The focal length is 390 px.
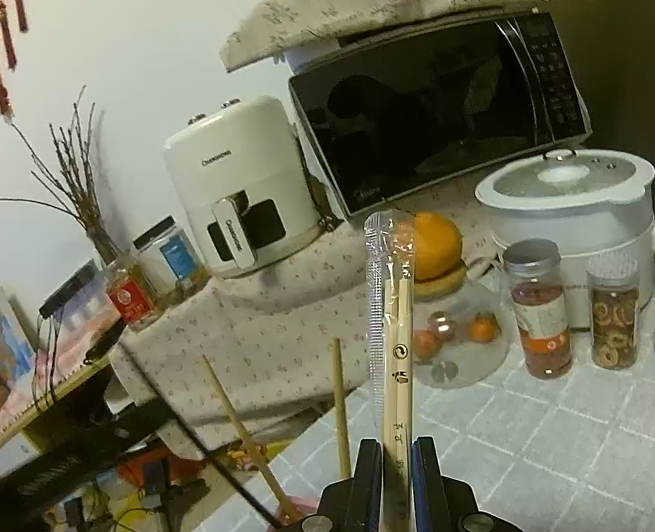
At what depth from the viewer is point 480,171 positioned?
0.61 m

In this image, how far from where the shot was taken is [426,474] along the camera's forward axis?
3.40 inches

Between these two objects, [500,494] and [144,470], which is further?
[144,470]

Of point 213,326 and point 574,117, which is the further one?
point 213,326

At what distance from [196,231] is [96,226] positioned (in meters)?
0.36

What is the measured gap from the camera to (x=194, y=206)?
2.163ft

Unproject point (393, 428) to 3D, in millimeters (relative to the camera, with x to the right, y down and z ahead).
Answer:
(19, 47, 105)

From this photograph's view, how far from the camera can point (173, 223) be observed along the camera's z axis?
28.12 inches

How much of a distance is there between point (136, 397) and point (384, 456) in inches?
30.45

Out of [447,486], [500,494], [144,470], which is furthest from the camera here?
[144,470]

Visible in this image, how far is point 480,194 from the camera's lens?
1.479 feet

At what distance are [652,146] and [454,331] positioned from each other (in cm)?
59.1

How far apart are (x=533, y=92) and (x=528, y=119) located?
4.9 cm

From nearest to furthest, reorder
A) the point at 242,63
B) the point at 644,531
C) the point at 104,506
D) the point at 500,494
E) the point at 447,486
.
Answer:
the point at 447,486 → the point at 644,531 → the point at 500,494 → the point at 242,63 → the point at 104,506

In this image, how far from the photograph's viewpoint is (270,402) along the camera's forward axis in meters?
0.69

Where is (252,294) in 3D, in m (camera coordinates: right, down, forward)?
(-0.134, 0.046, 0.677)

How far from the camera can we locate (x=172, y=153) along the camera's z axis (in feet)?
2.10

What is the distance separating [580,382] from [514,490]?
14.8cm

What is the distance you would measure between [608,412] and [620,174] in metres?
0.28

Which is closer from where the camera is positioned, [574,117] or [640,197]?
[640,197]

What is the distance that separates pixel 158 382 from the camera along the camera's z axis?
0.73 meters

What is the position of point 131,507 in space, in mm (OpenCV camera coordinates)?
(-608, 637, 855)

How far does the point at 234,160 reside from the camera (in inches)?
24.41
